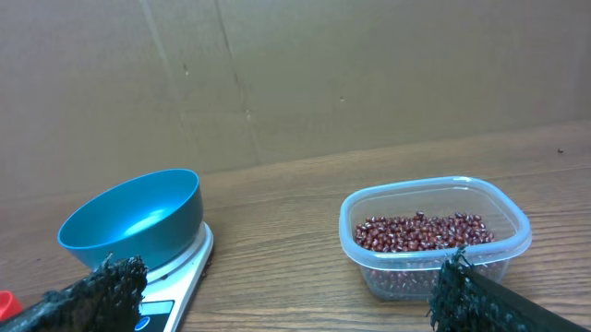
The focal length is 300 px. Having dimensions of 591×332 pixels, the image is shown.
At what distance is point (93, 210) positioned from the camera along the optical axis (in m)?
0.402

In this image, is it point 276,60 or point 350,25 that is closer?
point 350,25

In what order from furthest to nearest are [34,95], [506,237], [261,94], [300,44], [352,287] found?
1. [34,95]
2. [261,94]
3. [300,44]
4. [352,287]
5. [506,237]

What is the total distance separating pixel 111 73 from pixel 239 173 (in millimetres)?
329

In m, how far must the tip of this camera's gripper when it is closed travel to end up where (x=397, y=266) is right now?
0.178

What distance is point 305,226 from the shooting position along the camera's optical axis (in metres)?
0.426

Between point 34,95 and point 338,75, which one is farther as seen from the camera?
point 34,95

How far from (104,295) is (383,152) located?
55.9cm

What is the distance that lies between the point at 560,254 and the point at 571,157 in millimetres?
228

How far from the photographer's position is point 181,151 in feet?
2.185

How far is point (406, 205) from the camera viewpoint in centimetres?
34.0

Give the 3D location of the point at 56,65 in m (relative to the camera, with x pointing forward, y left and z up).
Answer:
(0.607, 0.483, 0.202)

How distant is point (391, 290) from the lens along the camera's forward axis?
278 mm

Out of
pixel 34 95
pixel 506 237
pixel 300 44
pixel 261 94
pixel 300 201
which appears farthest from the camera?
pixel 34 95

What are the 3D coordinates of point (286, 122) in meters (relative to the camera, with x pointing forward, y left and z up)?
(0.610, 0.013, 0.086)

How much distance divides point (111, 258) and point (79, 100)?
48.6 cm

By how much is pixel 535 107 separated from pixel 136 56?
0.759 m

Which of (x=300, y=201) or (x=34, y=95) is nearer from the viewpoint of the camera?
(x=300, y=201)

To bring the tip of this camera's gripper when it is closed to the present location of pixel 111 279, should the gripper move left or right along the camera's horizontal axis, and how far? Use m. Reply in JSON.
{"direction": "left", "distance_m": 0.048}

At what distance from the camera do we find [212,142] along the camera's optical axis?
64.8 cm

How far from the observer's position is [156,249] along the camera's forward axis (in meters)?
0.328

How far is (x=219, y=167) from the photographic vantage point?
0.674m

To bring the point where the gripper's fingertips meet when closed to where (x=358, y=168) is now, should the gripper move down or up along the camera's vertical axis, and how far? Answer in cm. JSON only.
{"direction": "up", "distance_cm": 2.8}

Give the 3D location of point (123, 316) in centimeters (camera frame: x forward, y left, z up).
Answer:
(8.4, 4.8, -4.3)

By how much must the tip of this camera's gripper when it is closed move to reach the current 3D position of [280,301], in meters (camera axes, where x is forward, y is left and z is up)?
(0.224, 0.013, -0.111)

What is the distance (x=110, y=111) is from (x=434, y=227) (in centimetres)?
65.8

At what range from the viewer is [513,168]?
44.5 cm
